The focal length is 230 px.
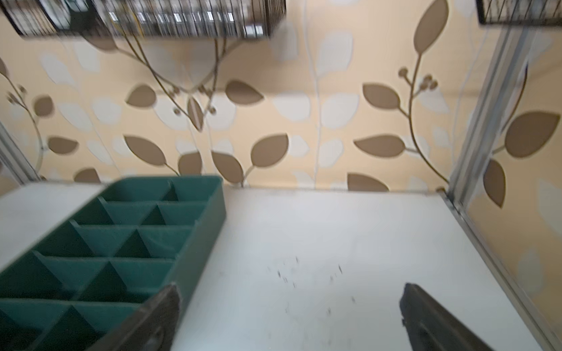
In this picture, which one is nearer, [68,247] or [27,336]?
[27,336]

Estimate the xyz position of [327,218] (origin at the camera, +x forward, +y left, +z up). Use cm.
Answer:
(45.4, -9.6, -8.1)

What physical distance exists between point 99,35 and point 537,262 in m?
0.71

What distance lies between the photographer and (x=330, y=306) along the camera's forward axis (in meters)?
0.32

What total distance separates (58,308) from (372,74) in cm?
57.4

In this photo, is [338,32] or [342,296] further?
[338,32]

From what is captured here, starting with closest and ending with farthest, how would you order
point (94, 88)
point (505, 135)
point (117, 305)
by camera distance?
point (117, 305)
point (505, 135)
point (94, 88)

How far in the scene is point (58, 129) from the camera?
0.62 metres

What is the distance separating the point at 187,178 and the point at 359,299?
1.216 feet

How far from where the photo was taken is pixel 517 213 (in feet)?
1.19

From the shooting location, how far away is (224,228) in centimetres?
46.1

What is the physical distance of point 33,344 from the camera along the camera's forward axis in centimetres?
25.3

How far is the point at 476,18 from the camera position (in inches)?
14.00

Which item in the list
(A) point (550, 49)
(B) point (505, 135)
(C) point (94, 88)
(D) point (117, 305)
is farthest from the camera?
(C) point (94, 88)

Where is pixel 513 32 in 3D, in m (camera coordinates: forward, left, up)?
(0.348, -0.381, 0.220)

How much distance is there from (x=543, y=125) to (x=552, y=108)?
2.5 cm

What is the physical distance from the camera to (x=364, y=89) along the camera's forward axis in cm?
43.6

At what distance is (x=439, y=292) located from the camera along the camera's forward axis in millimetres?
315

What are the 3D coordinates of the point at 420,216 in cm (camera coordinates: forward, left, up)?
(43.5, -27.4, -7.5)

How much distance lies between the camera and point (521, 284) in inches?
13.88

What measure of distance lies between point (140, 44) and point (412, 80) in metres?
0.55

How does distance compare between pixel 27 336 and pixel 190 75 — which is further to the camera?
pixel 190 75

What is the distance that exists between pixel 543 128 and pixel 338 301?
391 millimetres
